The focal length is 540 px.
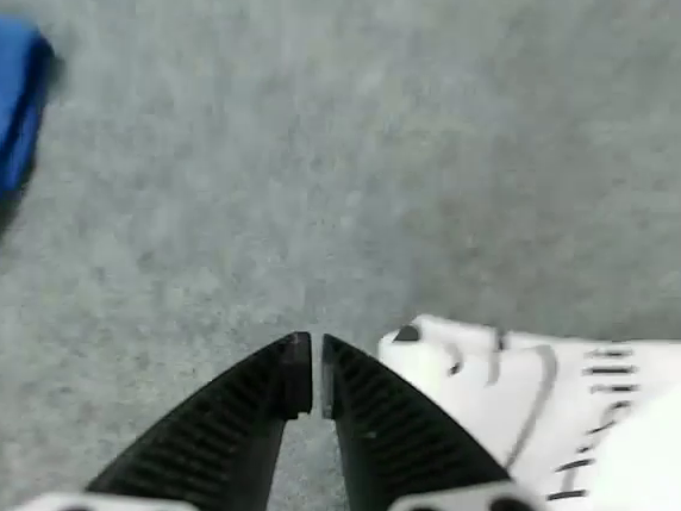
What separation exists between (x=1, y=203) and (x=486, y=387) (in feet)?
0.598

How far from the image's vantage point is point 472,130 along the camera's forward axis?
0.213 meters

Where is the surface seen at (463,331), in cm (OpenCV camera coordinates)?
(4.6, 2.8, 20.3)

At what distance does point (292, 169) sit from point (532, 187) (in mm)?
96

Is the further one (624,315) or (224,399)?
(624,315)

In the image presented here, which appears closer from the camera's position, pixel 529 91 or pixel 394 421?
pixel 394 421

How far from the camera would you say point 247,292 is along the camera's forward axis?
0.198 m

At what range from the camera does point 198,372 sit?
0.196 metres

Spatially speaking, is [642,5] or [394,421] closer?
[394,421]

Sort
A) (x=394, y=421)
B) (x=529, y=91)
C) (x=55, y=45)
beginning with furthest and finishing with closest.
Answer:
1. (x=529, y=91)
2. (x=55, y=45)
3. (x=394, y=421)

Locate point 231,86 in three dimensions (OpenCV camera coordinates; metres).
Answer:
(-0.040, -0.062, 0.197)

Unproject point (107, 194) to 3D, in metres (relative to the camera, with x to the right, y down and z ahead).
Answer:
(-0.082, -0.021, 0.190)

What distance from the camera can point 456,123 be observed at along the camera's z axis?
0.212 m

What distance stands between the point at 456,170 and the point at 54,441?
0.575ft

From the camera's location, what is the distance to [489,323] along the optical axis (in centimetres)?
21.4

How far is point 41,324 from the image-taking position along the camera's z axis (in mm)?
187

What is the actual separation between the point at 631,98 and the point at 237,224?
6.60 inches

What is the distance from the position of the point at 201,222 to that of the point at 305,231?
0.038 m

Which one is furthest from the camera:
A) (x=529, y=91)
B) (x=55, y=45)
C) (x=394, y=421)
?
(x=529, y=91)

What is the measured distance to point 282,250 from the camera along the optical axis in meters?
0.200

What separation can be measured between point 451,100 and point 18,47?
0.154 meters

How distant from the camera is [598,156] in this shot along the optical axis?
22.2cm

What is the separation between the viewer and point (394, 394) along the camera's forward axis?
101 mm
